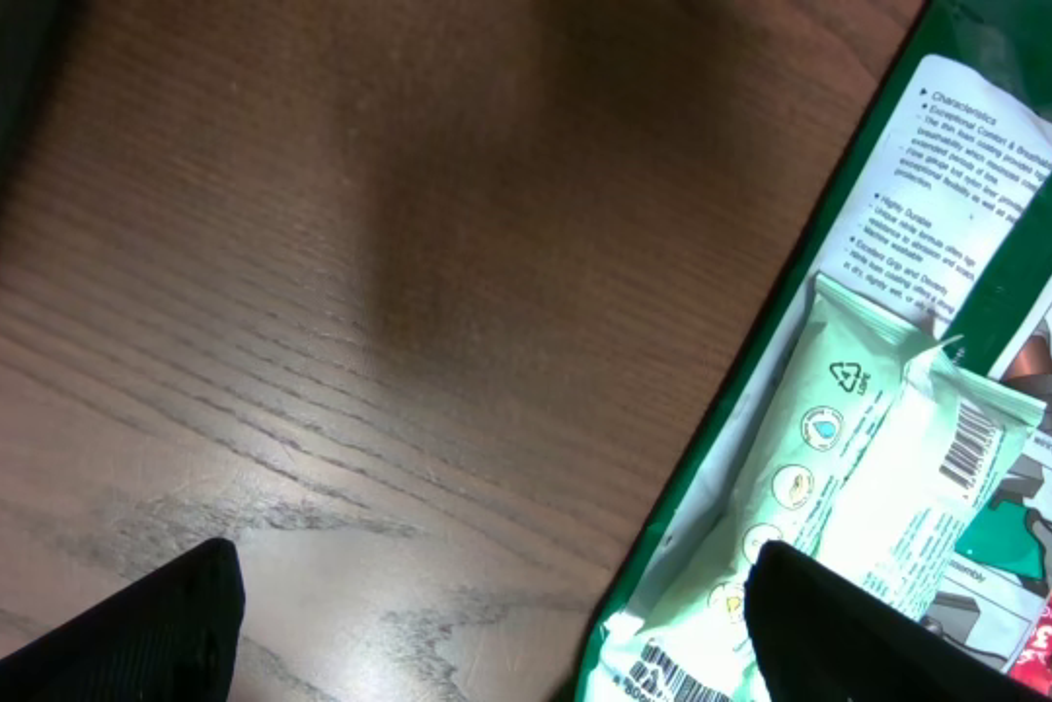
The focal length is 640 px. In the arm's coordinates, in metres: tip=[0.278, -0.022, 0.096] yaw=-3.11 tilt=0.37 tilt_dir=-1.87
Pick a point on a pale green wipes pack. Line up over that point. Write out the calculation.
Pale green wipes pack: pixel (885, 422)
Where the gripper would land: (443, 422)
Error right in the picture: about 0.126 m
Error up in the picture: about 0.005 m
Picture right, in the arm's axes = (cos(yaw), sin(yaw)) = (cos(-3.11), sin(-3.11)) = (-1.000, -0.032)
Picture up, in the arm's axes = (-sin(yaw), cos(yaw)) = (0.032, -1.000)
Move = error right * picture right + error up * picture up = 0.126 * (-1.000, -0.032) + 0.005 * (0.032, -1.000) = (-0.126, -0.009) m
Goal = tip + move = (0.278, -0.022) + (-0.126, -0.009) = (0.152, -0.031) m
Distance to move = sqrt((-0.126)^2 + (-0.009)^2) = 0.126 m
Lined up already (within 0.02 m)? 0.126 >= 0.02, so no
